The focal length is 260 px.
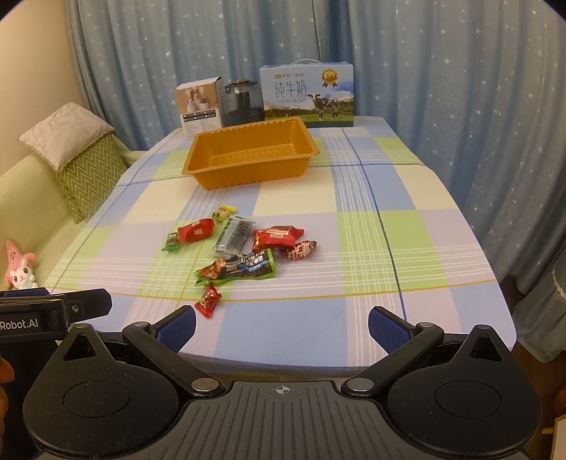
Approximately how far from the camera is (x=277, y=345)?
281mm

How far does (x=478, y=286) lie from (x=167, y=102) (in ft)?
4.72

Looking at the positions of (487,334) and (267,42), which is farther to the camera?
(267,42)

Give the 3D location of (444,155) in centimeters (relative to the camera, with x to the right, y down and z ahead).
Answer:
(62.9, -34.8, 84.6)

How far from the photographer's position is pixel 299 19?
0.65 m

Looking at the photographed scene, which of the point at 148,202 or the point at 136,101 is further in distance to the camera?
the point at 136,101

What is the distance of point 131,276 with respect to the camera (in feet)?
1.24

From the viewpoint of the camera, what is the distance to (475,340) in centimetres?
6.5

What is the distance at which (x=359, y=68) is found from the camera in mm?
739

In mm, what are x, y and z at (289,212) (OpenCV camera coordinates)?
(13, -57, 458)

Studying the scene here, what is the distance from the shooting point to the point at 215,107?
0.72 meters

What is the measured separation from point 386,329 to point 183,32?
4.307 ft

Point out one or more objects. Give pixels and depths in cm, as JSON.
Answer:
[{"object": "green-edged snack packet", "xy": [241, 267], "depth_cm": 35.0}, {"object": "milk carton box", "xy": [307, 95], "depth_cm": 69.0}, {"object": "red wrapped bar", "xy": [278, 236], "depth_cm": 36.2}]

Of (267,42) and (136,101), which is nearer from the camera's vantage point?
(267,42)

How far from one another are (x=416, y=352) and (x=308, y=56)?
95.0 centimetres

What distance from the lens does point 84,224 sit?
3.598ft

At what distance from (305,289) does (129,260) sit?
30.3 centimetres

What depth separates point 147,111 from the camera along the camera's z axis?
1.20 metres
